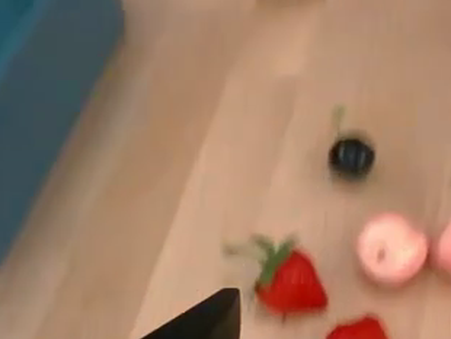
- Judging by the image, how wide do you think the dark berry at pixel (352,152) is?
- 2.4 cm
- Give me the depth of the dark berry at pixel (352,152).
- 24.8 cm
